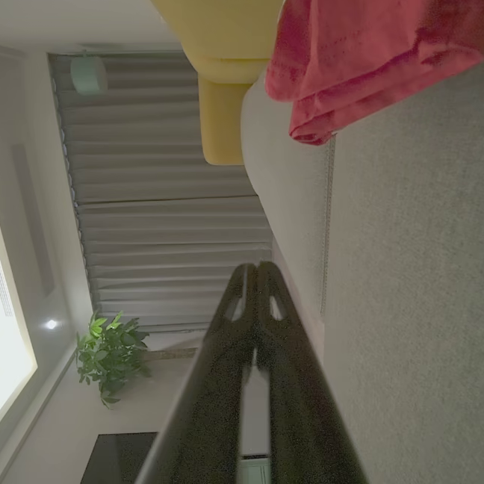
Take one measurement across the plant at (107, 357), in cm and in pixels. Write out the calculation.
True size ≈ 71.4 cm
Endpoints: (80, 379), (140, 331)
Size in the image = √((140 − 80)² + (379 − 331)²) = 77 px
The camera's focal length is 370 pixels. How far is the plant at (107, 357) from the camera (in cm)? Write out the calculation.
Distance from the camera = focal length × true size / size in the image = 370 × 71.4 / 77 = 343.1 cm
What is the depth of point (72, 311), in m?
4.143
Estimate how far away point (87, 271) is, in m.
3.995
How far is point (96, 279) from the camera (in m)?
4.054
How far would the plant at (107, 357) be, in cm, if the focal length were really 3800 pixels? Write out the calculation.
Distance from the camera = focal length × true size / size in the image = 3800 × 71.4 / 77 = 3523.6 cm
